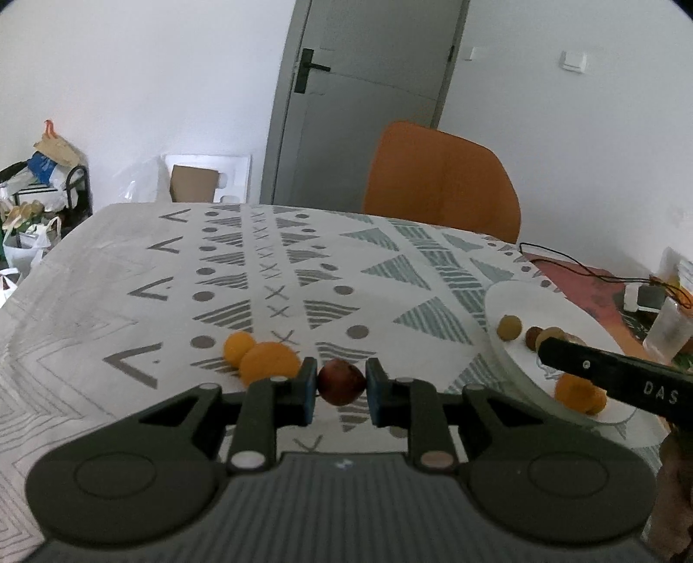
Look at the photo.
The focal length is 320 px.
Looking through the camera, pixel (551, 496) is about 4 cm away.
Along the camera's viewing axis, pixel (495, 96) is 113 cm out.
Relative to the camera, pixel (391, 47) sits at a depth of 127 cm.
As the crow flies, pixel (495, 96) to pixel (87, 158) is 203 cm.
The image puts pixel (425, 339) at a depth of 28 cm.
The camera depth at pixel (397, 170) is 68 cm.
The distance from pixel (397, 170) to pixel (391, 47) is 112 cm.
Pixel (87, 158) is at a depth of 118 cm.
